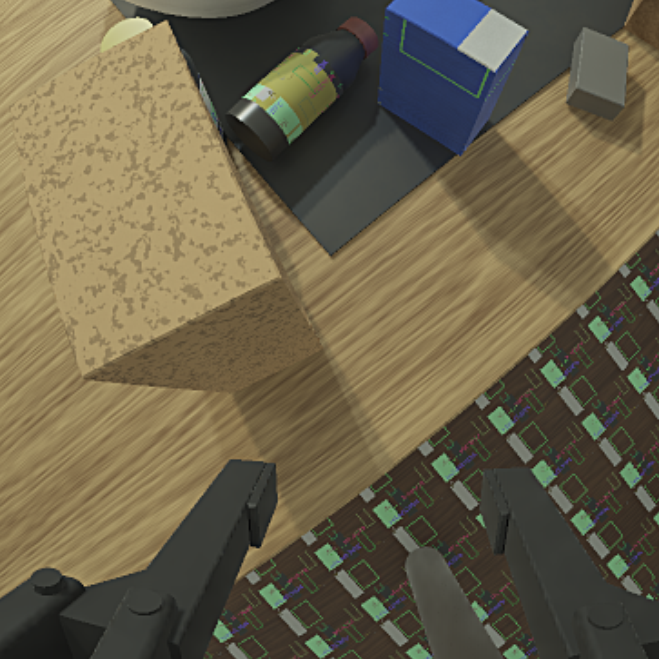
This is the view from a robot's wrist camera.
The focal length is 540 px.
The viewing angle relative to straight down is 8°.
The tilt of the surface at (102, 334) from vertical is 90°.
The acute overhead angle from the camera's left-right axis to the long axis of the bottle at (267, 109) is 49°.
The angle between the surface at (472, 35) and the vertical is 90°.
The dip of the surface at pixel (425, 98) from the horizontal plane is 90°.
